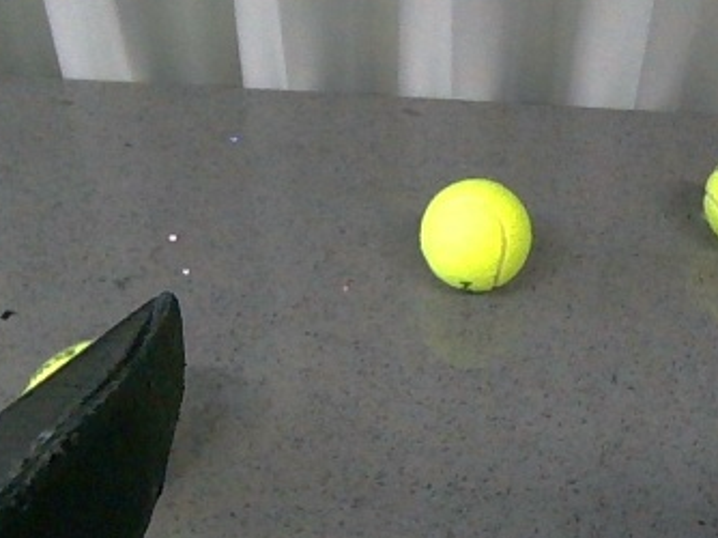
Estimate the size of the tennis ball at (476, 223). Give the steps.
Actual span: about 6.6 cm
Edge pixels: (476, 179), (476, 291)
Span in pixels = 291 - 179 = 112 px
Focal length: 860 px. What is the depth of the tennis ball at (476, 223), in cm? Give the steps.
Distance = focal length * actual span / span in pixels = 860 * 6.6 / 112 = 50.7 cm
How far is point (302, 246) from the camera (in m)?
0.561
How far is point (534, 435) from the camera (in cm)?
43.6
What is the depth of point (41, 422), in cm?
7.6
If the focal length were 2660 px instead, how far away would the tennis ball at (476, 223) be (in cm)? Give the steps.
Distance = focal length * actual span / span in pixels = 2660 * 6.6 / 112 = 156.8 cm
